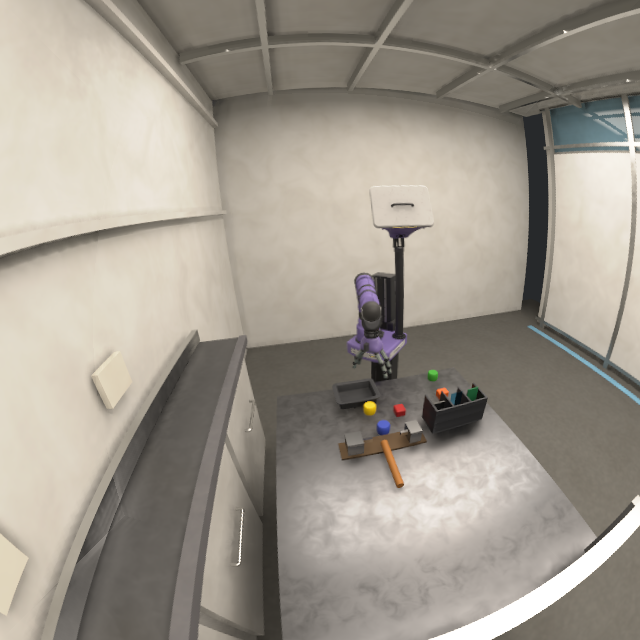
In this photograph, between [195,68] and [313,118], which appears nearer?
[195,68]

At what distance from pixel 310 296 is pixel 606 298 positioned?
3.796 meters

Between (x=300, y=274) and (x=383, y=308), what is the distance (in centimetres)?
191.0

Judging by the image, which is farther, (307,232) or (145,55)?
(307,232)

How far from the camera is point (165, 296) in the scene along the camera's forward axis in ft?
4.880

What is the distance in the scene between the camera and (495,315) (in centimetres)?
404.9

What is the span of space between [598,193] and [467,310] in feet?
8.566

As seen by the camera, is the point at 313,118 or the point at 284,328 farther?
the point at 284,328

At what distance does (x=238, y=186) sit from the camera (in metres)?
3.066

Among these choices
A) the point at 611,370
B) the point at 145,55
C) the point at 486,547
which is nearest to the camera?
the point at 486,547

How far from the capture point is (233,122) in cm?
275.7

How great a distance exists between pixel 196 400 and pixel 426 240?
3.390 metres

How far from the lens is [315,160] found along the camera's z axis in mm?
3055

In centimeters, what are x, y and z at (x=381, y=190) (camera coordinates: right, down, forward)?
(31.3, -66.0, 135.0)

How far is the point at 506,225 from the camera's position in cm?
358.5

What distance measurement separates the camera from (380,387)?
1471 millimetres

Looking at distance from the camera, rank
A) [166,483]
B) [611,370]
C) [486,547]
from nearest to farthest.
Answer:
[486,547], [166,483], [611,370]

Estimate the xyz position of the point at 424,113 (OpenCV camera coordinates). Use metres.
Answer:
(1.354, -2.676, 2.911)

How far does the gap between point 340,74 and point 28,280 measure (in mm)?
3212

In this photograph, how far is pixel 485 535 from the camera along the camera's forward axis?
627 millimetres

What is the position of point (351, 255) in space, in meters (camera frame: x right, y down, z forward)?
(0.393, -0.805, 3.536)

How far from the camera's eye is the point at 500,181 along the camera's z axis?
332.6 cm

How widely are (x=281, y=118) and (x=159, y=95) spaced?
74.84 inches
